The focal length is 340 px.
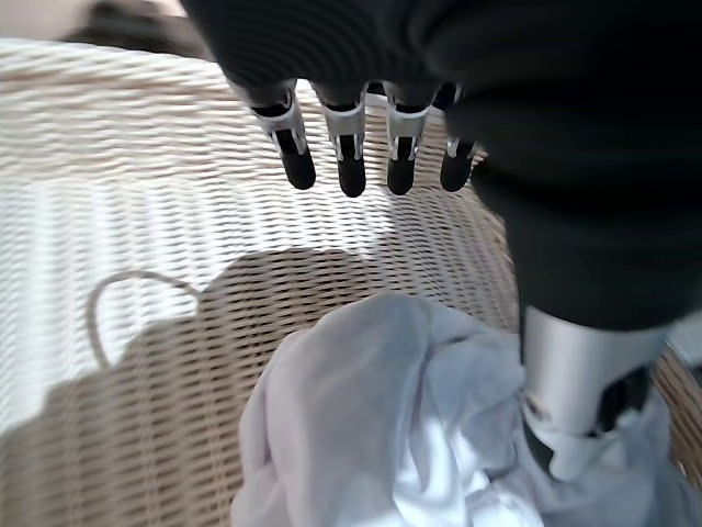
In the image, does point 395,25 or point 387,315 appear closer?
point 395,25

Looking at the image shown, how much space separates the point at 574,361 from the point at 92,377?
21.4 centimetres

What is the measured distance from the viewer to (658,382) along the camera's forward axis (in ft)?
0.720

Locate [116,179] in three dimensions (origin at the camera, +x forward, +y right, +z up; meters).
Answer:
(0.226, -0.157, 0.068)

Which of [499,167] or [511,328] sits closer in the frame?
[499,167]

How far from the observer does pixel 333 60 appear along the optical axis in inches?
2.79

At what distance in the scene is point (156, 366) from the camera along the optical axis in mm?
191

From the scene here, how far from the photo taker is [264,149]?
248 millimetres

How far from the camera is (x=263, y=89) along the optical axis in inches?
3.72

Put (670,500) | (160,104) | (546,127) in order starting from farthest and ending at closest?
1. (160,104)
2. (670,500)
3. (546,127)

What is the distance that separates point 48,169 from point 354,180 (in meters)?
0.188

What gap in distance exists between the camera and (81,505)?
0.499 feet

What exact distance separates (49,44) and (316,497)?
9.16 inches

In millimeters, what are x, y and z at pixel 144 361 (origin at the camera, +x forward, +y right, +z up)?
(190, -117, -43)

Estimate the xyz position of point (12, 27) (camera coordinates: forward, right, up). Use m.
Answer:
(0.184, -0.190, 0.141)

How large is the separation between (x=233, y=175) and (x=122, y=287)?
0.350 ft

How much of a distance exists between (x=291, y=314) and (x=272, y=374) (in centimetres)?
7.3

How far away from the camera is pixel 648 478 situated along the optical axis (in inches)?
5.43

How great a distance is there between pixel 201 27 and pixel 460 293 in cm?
23.9

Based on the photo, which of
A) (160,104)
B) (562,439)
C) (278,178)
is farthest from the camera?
(278,178)

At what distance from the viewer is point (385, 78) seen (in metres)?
0.075

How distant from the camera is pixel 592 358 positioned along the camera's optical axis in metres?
0.068

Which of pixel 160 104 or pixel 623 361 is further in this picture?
pixel 160 104
